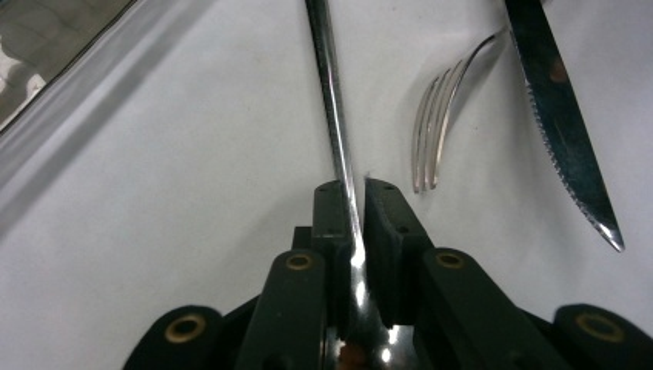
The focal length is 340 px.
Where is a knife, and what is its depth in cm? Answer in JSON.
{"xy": [553, 104], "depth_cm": 10.5}
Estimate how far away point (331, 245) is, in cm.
7.2
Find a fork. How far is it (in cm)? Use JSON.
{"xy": [431, 121], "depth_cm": 12.3}
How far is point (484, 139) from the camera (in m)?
0.122
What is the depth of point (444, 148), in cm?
12.2
